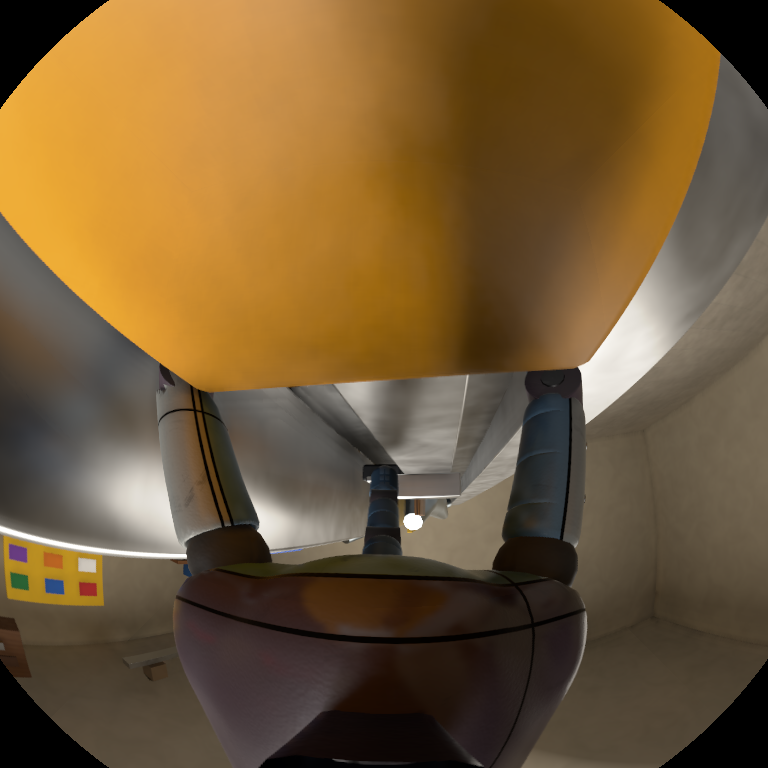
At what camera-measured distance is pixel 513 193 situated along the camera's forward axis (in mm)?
19

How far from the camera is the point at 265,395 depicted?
0.183 m

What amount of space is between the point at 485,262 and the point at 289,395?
209 millimetres

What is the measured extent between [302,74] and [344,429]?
32.0 centimetres

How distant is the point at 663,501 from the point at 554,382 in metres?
5.468

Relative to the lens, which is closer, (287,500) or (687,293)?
(687,293)

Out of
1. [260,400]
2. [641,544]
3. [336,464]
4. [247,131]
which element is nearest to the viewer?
[247,131]

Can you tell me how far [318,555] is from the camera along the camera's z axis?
375.4 centimetres

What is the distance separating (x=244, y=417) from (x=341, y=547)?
438.8 centimetres

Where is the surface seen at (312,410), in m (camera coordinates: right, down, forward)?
(-0.067, 0.025, 0.261)

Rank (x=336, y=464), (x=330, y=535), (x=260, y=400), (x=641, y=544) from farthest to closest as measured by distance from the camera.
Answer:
(x=641, y=544)
(x=336, y=464)
(x=330, y=535)
(x=260, y=400)

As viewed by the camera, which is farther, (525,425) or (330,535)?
(330,535)

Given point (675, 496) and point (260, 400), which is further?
point (675, 496)

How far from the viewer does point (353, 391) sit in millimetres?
106

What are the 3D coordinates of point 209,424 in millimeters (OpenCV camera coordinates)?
(-41, 10, 58)

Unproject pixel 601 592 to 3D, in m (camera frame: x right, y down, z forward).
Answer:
(3.296, 3.159, 2.571)

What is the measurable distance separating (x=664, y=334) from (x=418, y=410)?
0.115 m

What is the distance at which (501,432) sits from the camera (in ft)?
0.773

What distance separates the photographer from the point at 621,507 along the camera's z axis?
121.36 inches

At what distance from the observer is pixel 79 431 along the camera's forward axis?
5.6cm

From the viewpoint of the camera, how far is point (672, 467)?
8.554 feet

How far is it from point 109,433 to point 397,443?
15.2 cm

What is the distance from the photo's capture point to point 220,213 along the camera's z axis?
0.021 metres
